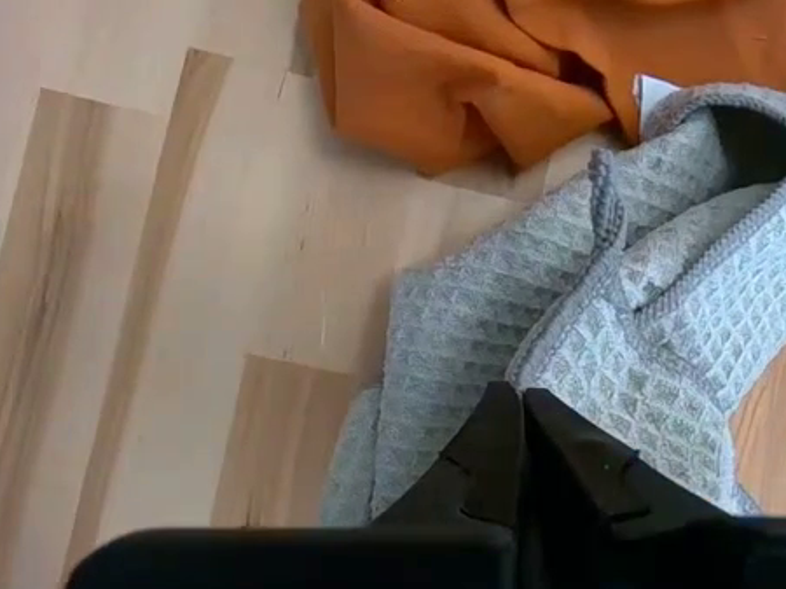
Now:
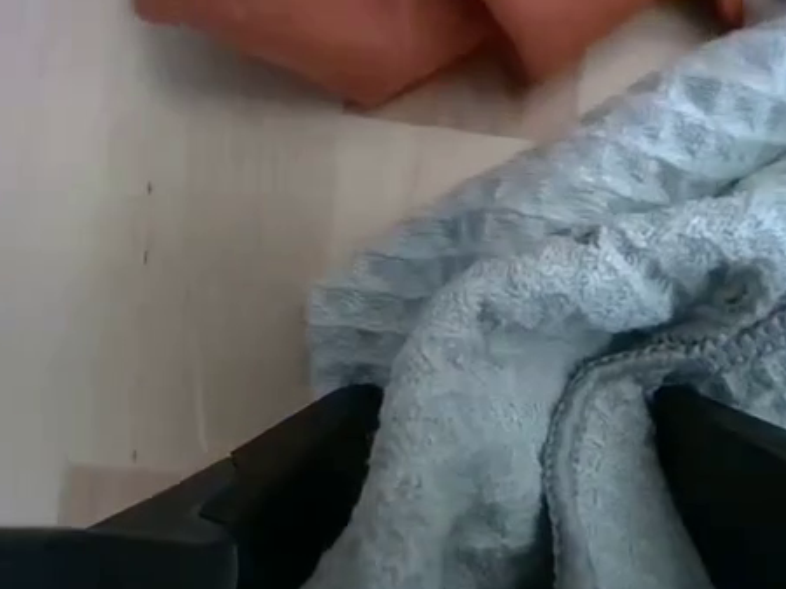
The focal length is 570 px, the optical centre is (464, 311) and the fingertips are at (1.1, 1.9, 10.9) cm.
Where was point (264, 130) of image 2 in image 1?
[373, 182]
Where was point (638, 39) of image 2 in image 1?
[579, 148]
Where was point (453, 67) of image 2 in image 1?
[477, 160]
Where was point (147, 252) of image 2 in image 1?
[302, 243]
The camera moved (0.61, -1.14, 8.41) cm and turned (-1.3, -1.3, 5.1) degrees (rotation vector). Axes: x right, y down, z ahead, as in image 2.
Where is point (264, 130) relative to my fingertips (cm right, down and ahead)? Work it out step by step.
Match in image 1: (373, 182)
Lens distortion: small
Corrected for the turn = (373, 182) rotated by (1.3, 1.3, -5.1) degrees = (374, 177)
Parallax in x = 374 - 264 = 110 px
Pixels from centre = 374 - 464 = -90 px
Depth = (focal length * move right - pixels from centre * move ahead) / parallax = (570 * 0.61 - (-90) * 8.41) / 110 = (347.7 - (-756.9)) / 110 = 1104.6 / 110 = 10.0 cm
Right of the camera = (x - centre x) * depth / focal length = (264 - 464) * 10.0 / 570 = -3.5 cm
Down from the camera = (y - centre y) * depth / focal length = (130 - 311) * 10.0 / 570 = -3.2 cm
From the fingertips = (right, down, depth) - fingertips = (-3.5, -3.2, 10.0) - (1.1, 1.9, 10.9) = (-4.6, -5.1, -0.9) cm
Between the fingers? no
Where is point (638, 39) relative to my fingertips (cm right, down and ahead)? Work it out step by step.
Match in image 1: (579, 148)
Lens distortion: small
Corrected for the turn = (579, 148) rotated by (1.3, 1.3, -5.1) degrees = (578, 123)
Parallax in y = 123 - 39 = 84 px
Pixels from centre = 123 - 311 = -188 px
Depth = (focal length * move down - pixels from centre * move ahead) / parallax = (570 * (-1.14) - (-188) * 8.41) / 84 = (-649.8 - (-1581.08)) / 84 = 931.28 / 84 = 11.1 cm
Right of the camera = (x - centre x) * depth / focal length = (638 - 464) * 11.1 / 570 = 3.4 cm
Down from the camera = (y - centre y) * depth / focal length = (39 - 311) * 11.1 / 570 = -5.3 cm
From the fingertips = (right, down, depth) - fingertips = (3.4, -5.3, 11.1) - (1.1, 1.9, 10.9) = (2.3, -7.2, 0.2) cm
Between the fingers? no
